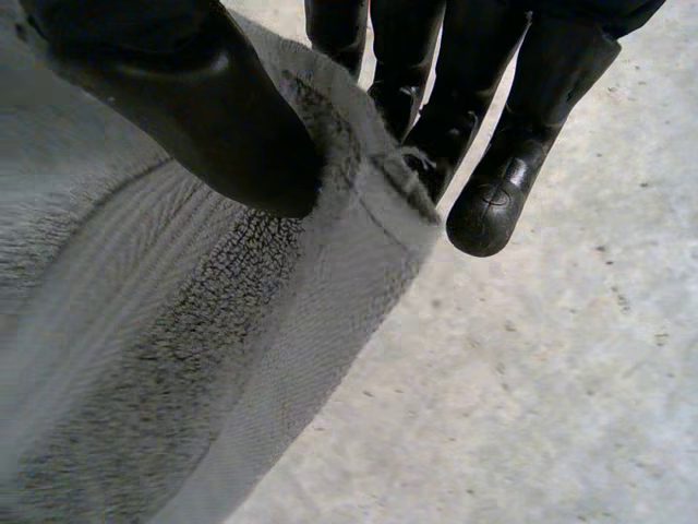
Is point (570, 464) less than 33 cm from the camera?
No
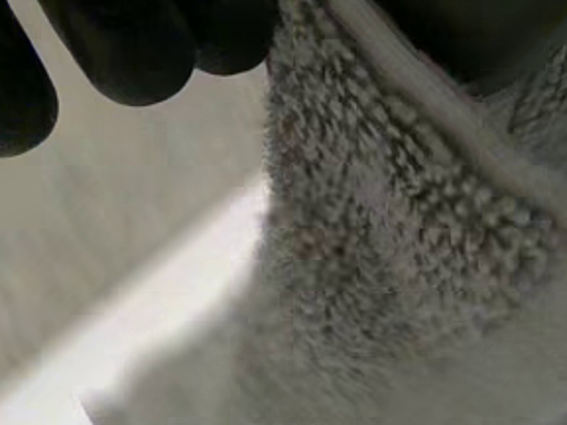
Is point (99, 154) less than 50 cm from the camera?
No
